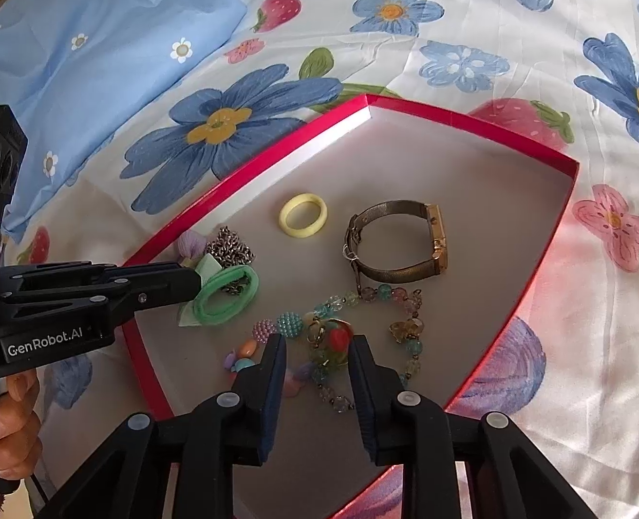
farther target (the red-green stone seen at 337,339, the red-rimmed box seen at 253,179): The red-rimmed box.
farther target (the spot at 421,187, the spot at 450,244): The spot at 421,187.
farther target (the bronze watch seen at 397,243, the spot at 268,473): The bronze watch seen at 397,243.
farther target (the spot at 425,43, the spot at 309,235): The spot at 425,43.
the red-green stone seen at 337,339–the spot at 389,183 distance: 13 cm.
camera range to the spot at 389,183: 21 cm.
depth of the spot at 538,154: 17 cm.
